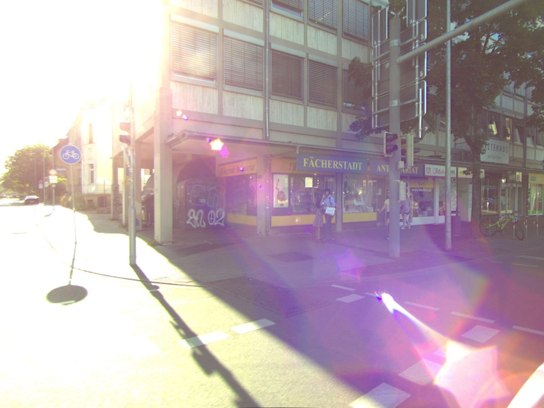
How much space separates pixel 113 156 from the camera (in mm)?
20002

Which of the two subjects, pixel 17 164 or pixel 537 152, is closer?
pixel 537 152

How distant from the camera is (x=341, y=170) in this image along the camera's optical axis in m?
12.1

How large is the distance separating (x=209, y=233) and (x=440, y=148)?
1316 centimetres

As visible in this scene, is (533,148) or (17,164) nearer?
(533,148)

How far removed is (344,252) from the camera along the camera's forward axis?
9104mm

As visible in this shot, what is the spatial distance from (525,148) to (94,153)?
3532 centimetres

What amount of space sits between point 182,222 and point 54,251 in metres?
5.09

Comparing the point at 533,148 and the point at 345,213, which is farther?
the point at 533,148

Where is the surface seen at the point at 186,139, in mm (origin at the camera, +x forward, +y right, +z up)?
(9365, -2364, 1711)

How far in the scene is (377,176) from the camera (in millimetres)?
15436

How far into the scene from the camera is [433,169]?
49.2ft

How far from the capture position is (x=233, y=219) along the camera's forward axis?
48.2 ft

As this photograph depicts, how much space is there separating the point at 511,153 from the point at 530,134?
20.9ft

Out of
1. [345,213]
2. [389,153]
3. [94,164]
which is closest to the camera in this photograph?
[389,153]

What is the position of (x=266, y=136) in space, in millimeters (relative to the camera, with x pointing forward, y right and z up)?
(12104, -186, 2343)

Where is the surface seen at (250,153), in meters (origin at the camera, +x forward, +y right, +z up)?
(12.35, -0.79, 1.79)

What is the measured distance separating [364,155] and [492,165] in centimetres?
992

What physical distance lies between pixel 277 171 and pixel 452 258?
6.43m

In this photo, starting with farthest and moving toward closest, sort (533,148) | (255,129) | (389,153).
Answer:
1. (533,148)
2. (255,129)
3. (389,153)

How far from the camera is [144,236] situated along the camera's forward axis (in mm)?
11833

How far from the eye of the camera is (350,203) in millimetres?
15762

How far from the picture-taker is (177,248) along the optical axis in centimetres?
957
